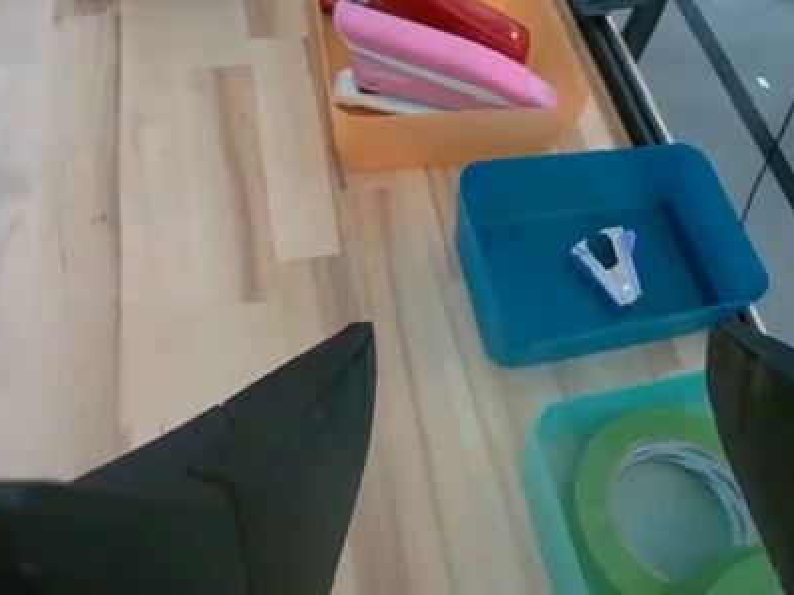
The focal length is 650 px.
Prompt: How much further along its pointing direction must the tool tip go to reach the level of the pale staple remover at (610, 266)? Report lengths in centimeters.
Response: About 33.9 cm, forward only.

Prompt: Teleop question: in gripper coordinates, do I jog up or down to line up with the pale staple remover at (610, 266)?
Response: To aim directly at the pale staple remover at (610, 266), the end effector must shift, in its own frame, down.

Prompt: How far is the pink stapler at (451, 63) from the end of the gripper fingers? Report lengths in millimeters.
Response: 383 mm.

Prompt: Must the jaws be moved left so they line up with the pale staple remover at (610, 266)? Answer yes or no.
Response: No

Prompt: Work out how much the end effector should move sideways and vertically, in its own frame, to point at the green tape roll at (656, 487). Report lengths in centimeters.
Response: Aligning the claw with the green tape roll at (656, 487) in gripper coordinates takes 9.2 cm right and 22.7 cm down.

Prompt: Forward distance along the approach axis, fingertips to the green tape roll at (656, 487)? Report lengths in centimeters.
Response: Approx. 22.3 cm.

